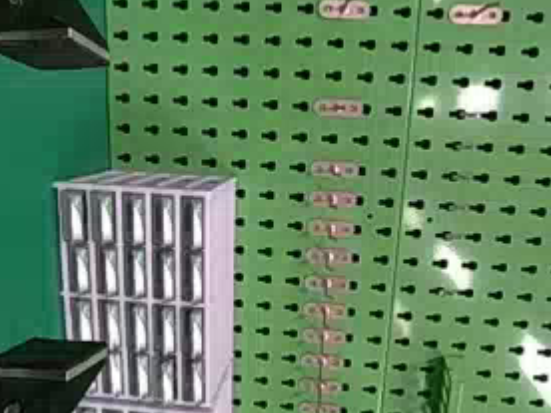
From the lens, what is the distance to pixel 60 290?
0.649 meters

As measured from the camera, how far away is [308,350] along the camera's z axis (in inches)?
30.67

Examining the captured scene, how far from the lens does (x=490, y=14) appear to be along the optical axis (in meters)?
0.625

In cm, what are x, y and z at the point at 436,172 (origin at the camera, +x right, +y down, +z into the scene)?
(26.3, -5.5, 68.6)

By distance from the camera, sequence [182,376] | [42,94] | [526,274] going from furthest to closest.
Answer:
1. [526,274]
2. [182,376]
3. [42,94]

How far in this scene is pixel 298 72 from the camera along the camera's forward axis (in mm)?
710

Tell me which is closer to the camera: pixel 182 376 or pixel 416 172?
pixel 182 376

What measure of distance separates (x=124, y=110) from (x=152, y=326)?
0.358 meters

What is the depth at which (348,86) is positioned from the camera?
26.72 inches

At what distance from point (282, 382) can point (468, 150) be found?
53.2 centimetres

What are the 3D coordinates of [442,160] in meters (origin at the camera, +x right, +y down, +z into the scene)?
(0.271, -0.075, 0.681)

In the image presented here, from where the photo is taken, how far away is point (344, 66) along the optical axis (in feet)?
2.209

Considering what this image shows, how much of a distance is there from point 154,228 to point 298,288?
0.279 m

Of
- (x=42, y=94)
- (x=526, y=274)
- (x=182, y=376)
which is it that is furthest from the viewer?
(x=526, y=274)

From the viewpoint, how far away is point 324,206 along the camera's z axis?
72.3 centimetres

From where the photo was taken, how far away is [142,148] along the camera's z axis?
2.450 feet

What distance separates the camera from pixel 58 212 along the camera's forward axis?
0.620 metres

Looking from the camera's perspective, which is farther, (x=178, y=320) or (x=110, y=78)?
(x=110, y=78)

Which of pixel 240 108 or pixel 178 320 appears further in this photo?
pixel 240 108

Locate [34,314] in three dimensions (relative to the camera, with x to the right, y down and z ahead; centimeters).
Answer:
(-32.1, 14.4, 59.8)

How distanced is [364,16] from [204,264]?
17.44 inches

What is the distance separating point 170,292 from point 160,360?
0.108m

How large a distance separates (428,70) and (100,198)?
0.520 m
